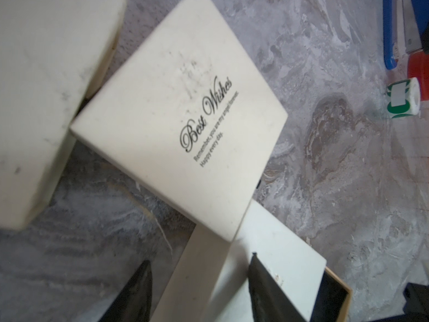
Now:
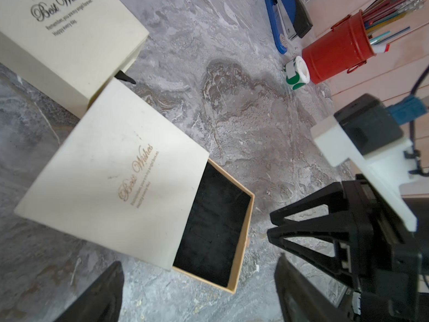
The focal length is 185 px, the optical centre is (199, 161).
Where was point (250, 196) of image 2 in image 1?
[347, 292]
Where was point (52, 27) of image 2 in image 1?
[199, 156]
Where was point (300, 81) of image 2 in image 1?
[408, 112]
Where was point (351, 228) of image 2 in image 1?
out of view
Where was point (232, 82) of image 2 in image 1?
[335, 125]
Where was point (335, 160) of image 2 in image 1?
moved
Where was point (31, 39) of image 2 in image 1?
[180, 185]
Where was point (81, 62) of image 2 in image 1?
[224, 194]
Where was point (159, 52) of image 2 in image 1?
hidden
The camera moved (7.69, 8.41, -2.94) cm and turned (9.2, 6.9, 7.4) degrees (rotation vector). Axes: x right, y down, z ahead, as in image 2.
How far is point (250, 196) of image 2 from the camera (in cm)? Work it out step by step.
Match in image 1: (347, 292)
Lens distortion: small, but non-square pixels can throw off triangulation
Depth by eye: about 19.5 cm
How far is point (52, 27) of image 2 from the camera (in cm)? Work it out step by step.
Match in image 1: (199, 156)
Lens distortion: small, but non-square pixels can throw off triangulation
Depth by eye: about 10.8 cm
